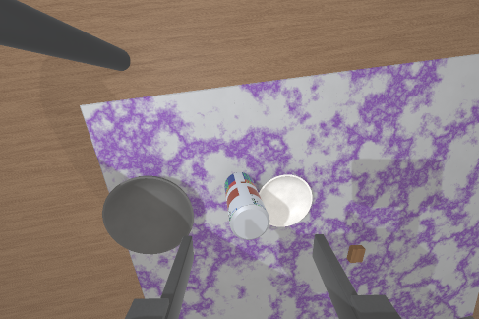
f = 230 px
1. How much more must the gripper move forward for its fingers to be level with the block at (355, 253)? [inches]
I'd say 10.3 inches.
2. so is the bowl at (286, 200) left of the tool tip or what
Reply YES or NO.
NO
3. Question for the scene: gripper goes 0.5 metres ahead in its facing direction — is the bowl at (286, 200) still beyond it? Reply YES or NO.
NO
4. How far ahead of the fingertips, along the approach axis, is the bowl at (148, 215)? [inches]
Approx. 9.0 inches.
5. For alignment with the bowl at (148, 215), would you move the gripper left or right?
Left, as far as I can tell.
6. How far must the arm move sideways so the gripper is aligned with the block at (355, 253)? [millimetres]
Just about 237 millimetres to the right.
